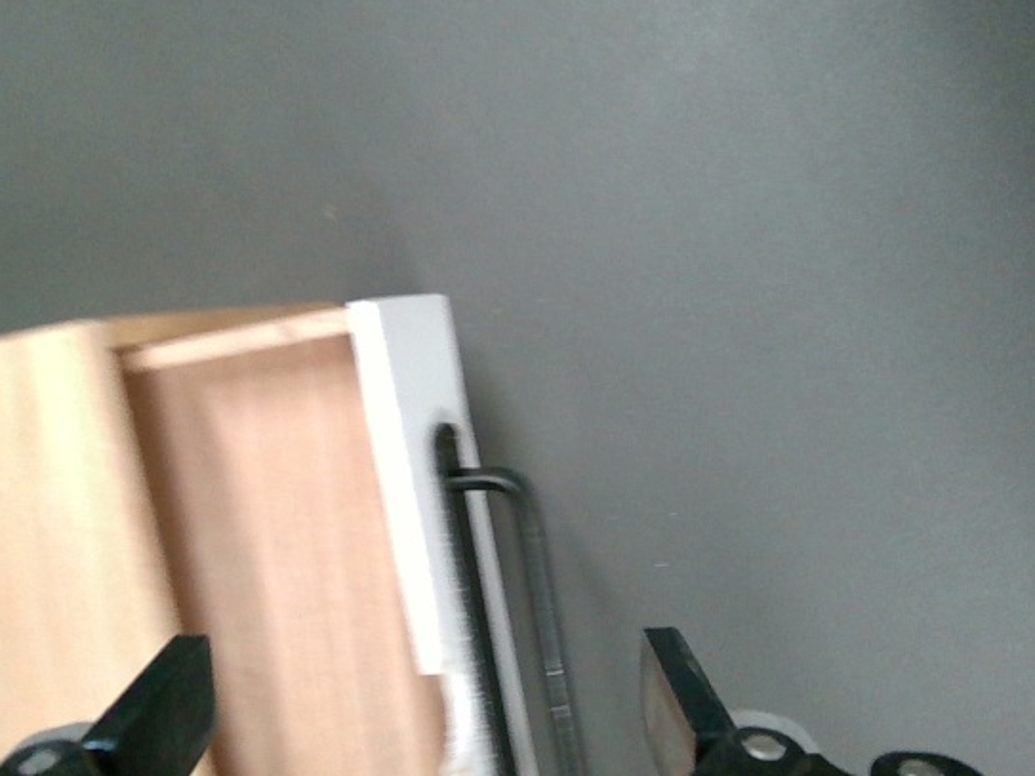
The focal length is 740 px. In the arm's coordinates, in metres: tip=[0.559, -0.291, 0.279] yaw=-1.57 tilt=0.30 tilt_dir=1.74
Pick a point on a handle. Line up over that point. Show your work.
Handle: at (532, 540)
Spot straight below the gripper: (602, 441)
Gap right in the picture ≈ -0.009 m
Gap up in the picture ≈ -0.015 m
Picture right, in the arm's axes = (cos(yaw), sin(yaw)) = (cos(-1.57), sin(-1.57)) = (0.001, -1.000)
Picture up, in the arm's axes = (-sin(yaw), cos(yaw)) = (1.000, 0.001)
Move = gap right · picture right + gap up · picture up = -0.009 · (0.001, -1.000) + (-0.015) · (1.000, 0.001) = (-0.015, 0.009) m
Target = tip + move = (0.559, -0.291) + (-0.015, 0.009) = (0.544, -0.282) m
Distance to move = √((-0.015)² + 0.009²) = 0.017 m
Lined up before moving (within 0.02 m)? 0.017 < 0.02, so yes
